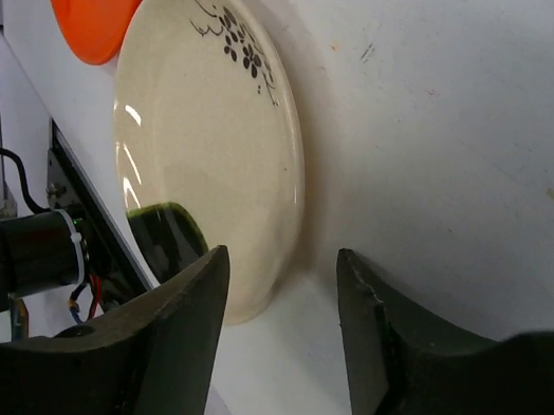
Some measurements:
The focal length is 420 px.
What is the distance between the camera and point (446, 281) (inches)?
The camera is 4.6 inches from point (446, 281).
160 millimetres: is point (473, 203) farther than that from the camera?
No.
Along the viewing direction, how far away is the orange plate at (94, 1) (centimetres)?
That's 24.6 centimetres.
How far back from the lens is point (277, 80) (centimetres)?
It's about 13.7 centimetres away.
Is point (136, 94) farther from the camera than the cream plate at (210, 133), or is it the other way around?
Point (136, 94) is the farther one.
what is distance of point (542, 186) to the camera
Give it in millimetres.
It's 93 millimetres away.
